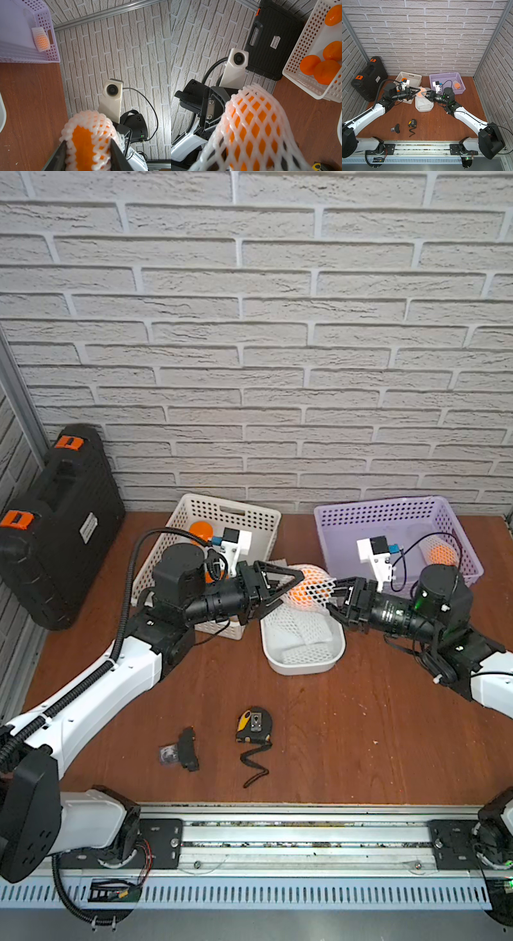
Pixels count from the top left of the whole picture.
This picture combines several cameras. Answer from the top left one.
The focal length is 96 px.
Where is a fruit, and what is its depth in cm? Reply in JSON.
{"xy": [81, 148], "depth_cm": 7.9}
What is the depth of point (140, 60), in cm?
63.2
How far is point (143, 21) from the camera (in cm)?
60.7
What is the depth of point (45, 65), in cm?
51.4
